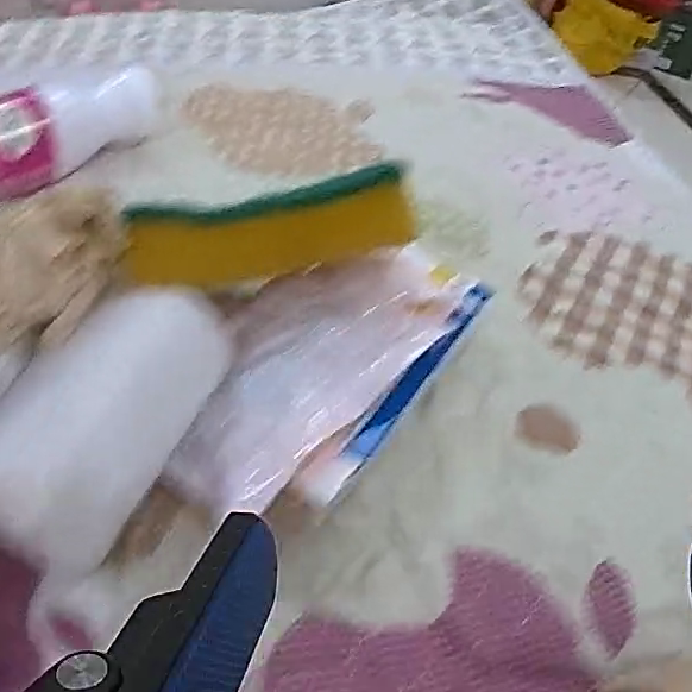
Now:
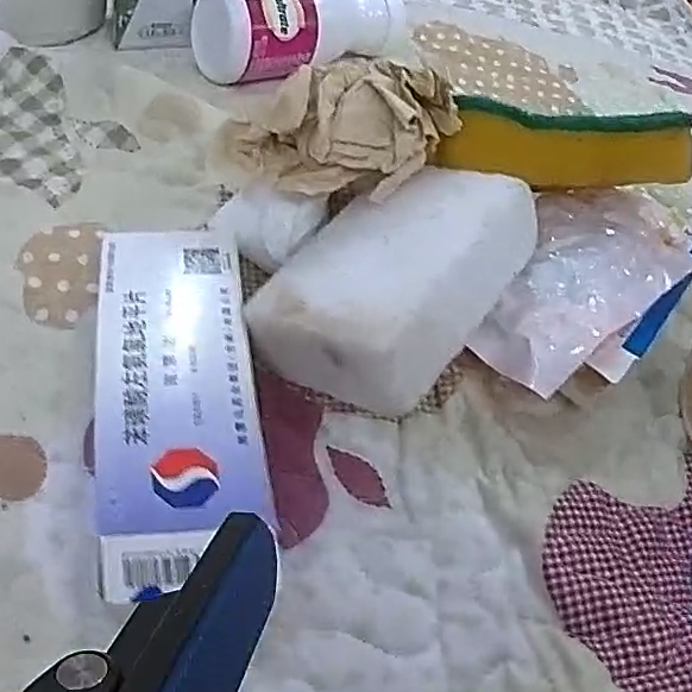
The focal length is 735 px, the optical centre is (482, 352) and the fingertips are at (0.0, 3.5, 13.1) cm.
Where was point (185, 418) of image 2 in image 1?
out of view
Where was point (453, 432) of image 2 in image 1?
[171, 575]
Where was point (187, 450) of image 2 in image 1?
out of view
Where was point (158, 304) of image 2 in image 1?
out of view
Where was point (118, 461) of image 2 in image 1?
out of view
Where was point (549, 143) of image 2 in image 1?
[229, 238]
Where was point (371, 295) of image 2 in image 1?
[27, 463]
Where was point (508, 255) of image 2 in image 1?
[175, 385]
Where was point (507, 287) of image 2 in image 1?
[201, 409]
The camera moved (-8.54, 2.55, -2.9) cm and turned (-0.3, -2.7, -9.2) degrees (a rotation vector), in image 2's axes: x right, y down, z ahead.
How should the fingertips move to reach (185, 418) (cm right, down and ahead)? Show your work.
Match in image 1: out of view, so can't triangulate
Depth: about 18.5 cm
Right of the camera: about -8.0 cm
Down from the camera: about 1.7 cm
From the fingertips = (right, down, depth) - fingertips = (-8.0, 1.7, 18.5) - (0.0, 3.5, 13.1) = (-8.0, -1.8, 5.4) cm
Between the fingers? no
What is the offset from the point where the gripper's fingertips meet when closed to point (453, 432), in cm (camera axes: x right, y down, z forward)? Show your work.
Match in image 1: (171, 575)
Lens distortion: too large to triangulate
Depth: about 23.5 cm
Right of the camera = (x - centre x) * depth / focal length = (453 - 482) * 23.5 / 735 = -0.9 cm
Down from the camera = (y - centre y) * depth / focal length = (432 - 352) * 23.5 / 735 = 2.6 cm
From the fingertips = (right, down, depth) - fingertips = (-0.9, 2.6, 23.5) - (0.0, 3.5, 13.1) = (-0.9, -0.9, 10.4) cm
Between the fingers? no
